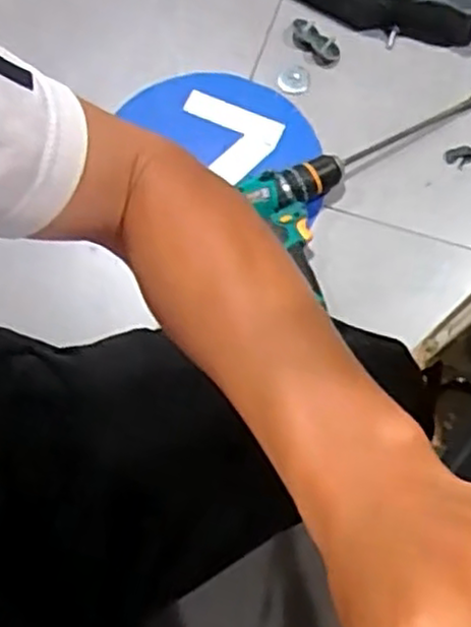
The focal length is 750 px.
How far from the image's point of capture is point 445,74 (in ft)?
3.131

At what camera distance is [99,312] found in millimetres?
918

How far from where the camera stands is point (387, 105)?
95.1 centimetres

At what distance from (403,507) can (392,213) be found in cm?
72.1

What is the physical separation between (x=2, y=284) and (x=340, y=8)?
0.561 meters

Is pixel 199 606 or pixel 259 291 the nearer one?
pixel 259 291

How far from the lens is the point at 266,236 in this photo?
346 millimetres

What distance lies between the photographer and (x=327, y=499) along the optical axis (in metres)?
0.262

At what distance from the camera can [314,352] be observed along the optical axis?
0.296 metres

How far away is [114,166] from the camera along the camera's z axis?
353 millimetres

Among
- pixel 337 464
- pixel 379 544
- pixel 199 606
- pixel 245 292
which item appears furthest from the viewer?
pixel 199 606

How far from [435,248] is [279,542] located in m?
0.385

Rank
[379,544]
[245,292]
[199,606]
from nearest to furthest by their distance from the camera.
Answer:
[379,544] < [245,292] < [199,606]

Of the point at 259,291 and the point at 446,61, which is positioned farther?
the point at 446,61

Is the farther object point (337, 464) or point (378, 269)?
point (378, 269)

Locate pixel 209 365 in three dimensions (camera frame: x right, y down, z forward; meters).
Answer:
(-0.011, 0.022, 0.332)

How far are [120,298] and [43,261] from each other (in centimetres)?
10.0

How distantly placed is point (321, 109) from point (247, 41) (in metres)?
0.137

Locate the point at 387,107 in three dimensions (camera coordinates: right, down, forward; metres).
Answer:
(0.199, -0.271, 0.951)

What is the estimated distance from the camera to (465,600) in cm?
19.5

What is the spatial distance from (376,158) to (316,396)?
2.314 ft

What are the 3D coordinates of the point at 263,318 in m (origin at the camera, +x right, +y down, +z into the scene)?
(0.012, 0.002, 0.309)

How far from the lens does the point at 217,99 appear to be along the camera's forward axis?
0.957m
